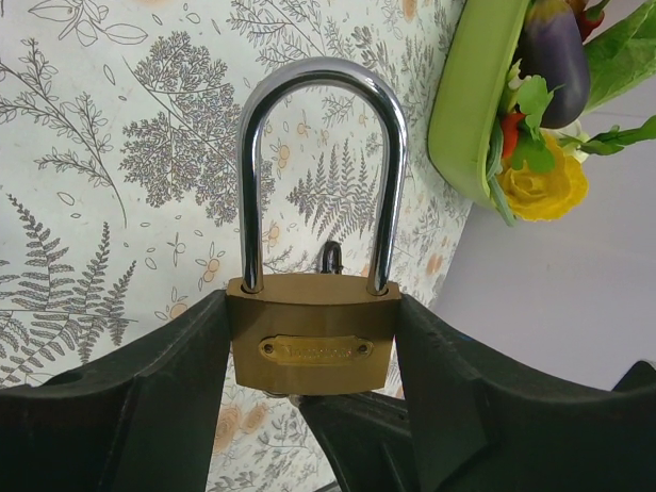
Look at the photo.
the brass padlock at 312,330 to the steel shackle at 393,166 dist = 0.06m.
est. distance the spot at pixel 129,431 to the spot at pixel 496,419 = 0.06m.
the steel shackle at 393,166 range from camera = 0.11m.
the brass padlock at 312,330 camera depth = 0.14m.
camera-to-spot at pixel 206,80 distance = 0.23m.
